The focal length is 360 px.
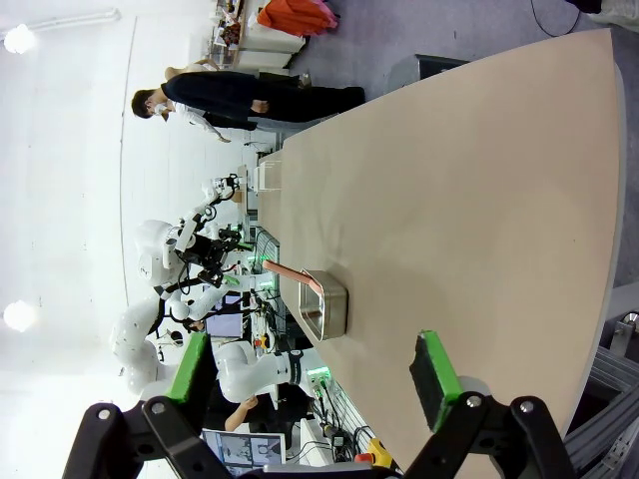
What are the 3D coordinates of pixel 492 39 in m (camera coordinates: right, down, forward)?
(0.752, -0.905, 1.284)

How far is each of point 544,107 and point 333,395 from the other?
3.895 ft

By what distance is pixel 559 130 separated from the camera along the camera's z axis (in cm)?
25.8

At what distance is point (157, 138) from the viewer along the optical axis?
4.437 meters

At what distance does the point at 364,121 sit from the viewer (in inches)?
25.05

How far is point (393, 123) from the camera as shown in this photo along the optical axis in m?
0.539

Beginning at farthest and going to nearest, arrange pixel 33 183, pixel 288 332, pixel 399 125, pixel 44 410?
pixel 33 183 → pixel 44 410 → pixel 288 332 → pixel 399 125

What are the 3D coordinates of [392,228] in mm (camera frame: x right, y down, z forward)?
(111, -27, 557)

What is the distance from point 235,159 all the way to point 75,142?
7.635 ft

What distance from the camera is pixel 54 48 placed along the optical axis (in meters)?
3.545

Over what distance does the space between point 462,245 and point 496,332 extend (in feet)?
0.358

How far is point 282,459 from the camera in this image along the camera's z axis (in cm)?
135.1

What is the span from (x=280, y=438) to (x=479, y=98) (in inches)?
56.12

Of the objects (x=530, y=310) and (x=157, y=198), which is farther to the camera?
(x=157, y=198)

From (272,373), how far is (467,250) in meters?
0.938

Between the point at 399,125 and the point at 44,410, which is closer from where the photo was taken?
the point at 399,125

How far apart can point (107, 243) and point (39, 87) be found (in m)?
2.536

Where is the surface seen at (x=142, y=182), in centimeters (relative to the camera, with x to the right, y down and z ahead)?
(-244.4, -86.1, 446.8)

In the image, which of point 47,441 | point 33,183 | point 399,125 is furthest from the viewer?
point 33,183

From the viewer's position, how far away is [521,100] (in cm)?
29.6

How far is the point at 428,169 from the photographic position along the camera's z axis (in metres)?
0.460

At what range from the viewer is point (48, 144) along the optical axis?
12.503ft

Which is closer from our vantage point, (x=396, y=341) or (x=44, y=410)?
(x=396, y=341)
